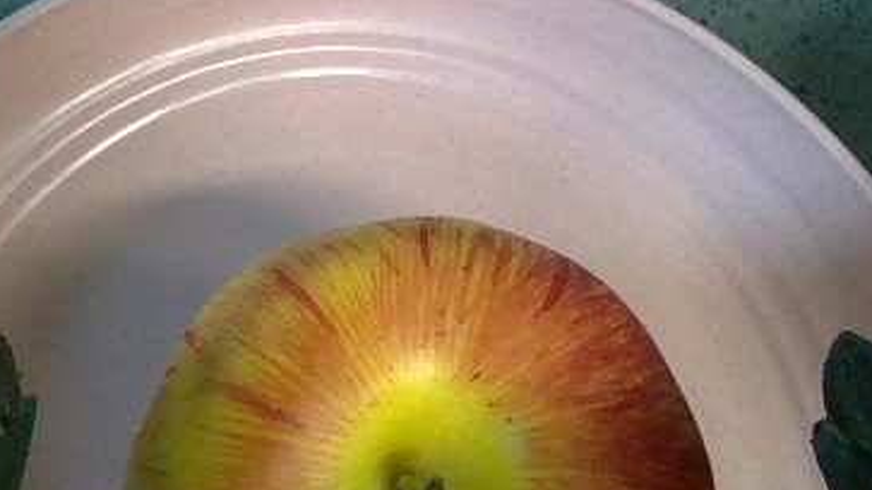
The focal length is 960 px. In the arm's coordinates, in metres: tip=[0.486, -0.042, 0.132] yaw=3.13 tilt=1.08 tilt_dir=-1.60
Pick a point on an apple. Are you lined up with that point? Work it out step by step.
Apple: at (416, 481)
Where the gripper would land, going straight down: (396, 362)
Error right in the picture ≈ 0.001 m
Error up in the picture ≈ -0.012 m
Picture right, in the arm's axes = (cos(yaw), sin(yaw)) = (cos(3.13), sin(3.13)) = (-1.000, 0.012)
Picture up, in the arm's axes = (-sin(yaw), cos(yaw)) = (-0.012, -1.000)
Move = error right × picture right + error up × picture up = 0.001 × (-1.000, 0.012) + (-0.012) × (-0.012, -1.000) = (-0.001, 0.012) m
Target = tip + move = (0.486, -0.042) + (-0.001, 0.012) = (0.485, -0.030) m
Distance to move = √((-0.001)² + 0.012²) = 0.012 m
Lined up (within 0.02 m)? 0.012 < 0.02, so yes
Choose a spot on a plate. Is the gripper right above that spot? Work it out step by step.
Plate: at (344, 73)
Where the gripper would land, going straight down: (396, 362)
Error right in the picture ≈ -0.002 m
Error up in the picture ≈ 0.079 m
Picture right, in the arm's axes = (cos(yaw), sin(yaw)) = (cos(3.13), sin(3.13)) = (-1.000, 0.012)
Picture up, in the arm's axes = (-sin(yaw), cos(yaw)) = (-0.012, -1.000)
Move = error right × picture right + error up × picture up = -0.002 × (-1.000, 0.012) + 0.079 × (-0.012, -1.000) = (0.001, -0.079) m
Target = tip + move = (0.486, -0.042) + (0.001, -0.079) = (0.487, -0.121) m
Distance to move = √(0.001² + (-0.079)²) = 0.079 m
Lined up (within 0.02 m)? 0.079 ≥ 0.02, so no
